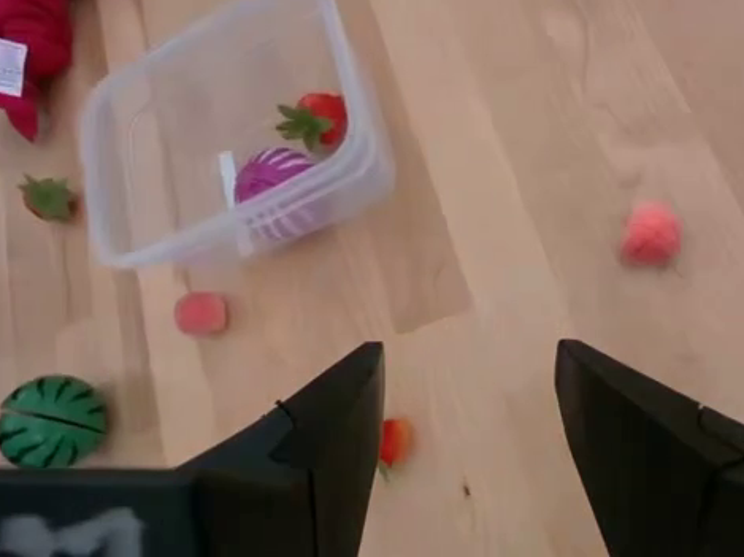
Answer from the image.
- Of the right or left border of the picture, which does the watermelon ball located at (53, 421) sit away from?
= right
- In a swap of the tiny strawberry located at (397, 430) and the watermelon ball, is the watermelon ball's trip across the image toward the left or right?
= right
